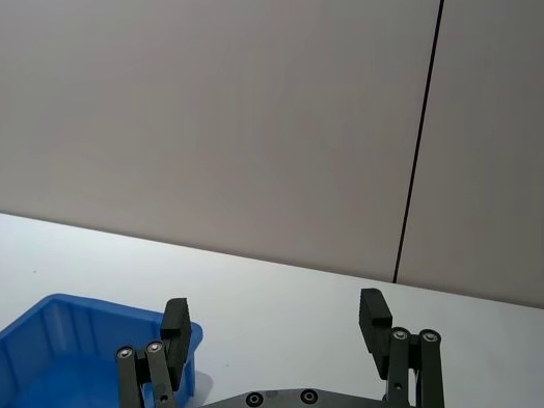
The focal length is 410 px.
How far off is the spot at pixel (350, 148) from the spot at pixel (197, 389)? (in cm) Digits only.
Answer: 33.8
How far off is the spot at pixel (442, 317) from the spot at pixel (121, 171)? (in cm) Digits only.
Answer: 50.8
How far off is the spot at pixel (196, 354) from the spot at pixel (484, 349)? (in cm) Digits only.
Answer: 32.5
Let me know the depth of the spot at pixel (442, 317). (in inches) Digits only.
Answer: 20.3
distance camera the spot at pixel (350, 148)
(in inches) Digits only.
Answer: 21.1
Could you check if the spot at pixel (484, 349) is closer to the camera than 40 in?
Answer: Yep
